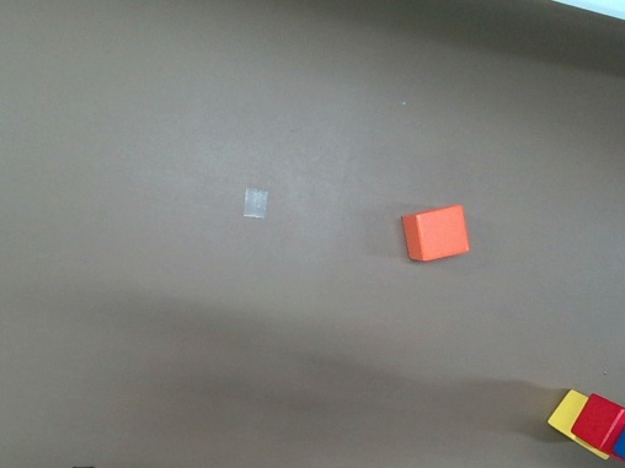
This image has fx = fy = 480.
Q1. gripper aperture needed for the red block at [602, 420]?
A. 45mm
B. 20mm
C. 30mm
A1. A.

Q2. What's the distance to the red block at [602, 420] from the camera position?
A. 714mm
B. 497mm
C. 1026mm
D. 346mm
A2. B.

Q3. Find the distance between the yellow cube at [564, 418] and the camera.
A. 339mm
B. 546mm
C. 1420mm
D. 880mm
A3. B.

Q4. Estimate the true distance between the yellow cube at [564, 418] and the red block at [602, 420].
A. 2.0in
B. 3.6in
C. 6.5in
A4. A.

